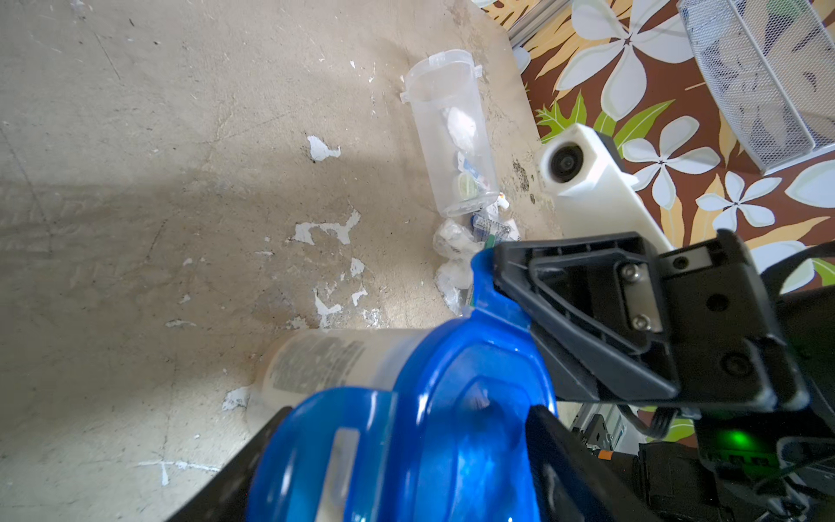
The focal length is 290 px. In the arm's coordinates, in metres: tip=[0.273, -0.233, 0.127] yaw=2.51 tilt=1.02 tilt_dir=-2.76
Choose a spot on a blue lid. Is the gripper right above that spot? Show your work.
Blue lid: at (442, 450)
Going straight down, the gripper lands at: (416, 423)
Offset right in the picture ~ -0.008 m, ignoring height (the point only appears right of the landing spot because of the viewpoint)
Offset up in the picture ~ -0.003 m
Picture right, in the arm's axes = (cos(yaw), sin(yaw)) = (cos(2.51), sin(2.51)) = (-0.807, 0.590)
Picture up, in the arm's axes = (-sin(yaw), cos(yaw)) = (-0.590, -0.807)
Move = offset right * picture right + offset up * picture up = -0.008 * (-0.807, 0.590) + (-0.003) * (-0.590, -0.807) = (0.008, -0.002) m
Target = tip + move = (0.273, -0.233) + (0.008, -0.002) = (0.281, -0.235) m
Distance to move = sqrt(0.008**2 + (-0.002)**2) = 0.008 m
Lined up (within 0.02 m)? 0.008 < 0.02, so yes
